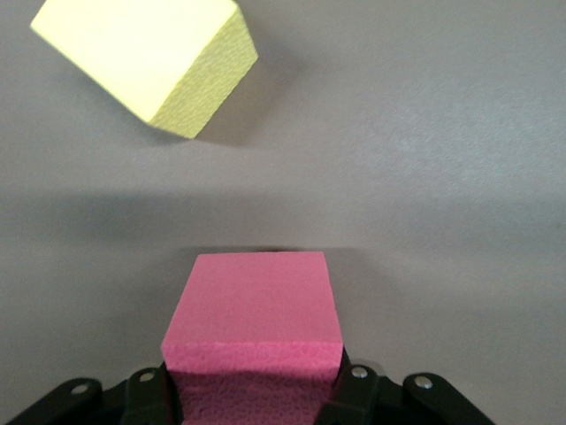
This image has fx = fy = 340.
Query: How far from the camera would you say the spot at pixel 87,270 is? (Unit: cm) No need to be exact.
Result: About 21 cm.
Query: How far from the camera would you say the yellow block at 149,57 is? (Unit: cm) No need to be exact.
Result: About 14 cm.
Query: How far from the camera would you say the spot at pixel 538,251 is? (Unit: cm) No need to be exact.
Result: About 19 cm.
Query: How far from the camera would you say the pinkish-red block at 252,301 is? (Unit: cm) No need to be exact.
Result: About 12 cm.
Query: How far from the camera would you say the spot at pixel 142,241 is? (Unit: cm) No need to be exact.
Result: About 21 cm.
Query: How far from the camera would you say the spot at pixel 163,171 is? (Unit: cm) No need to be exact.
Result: About 20 cm.
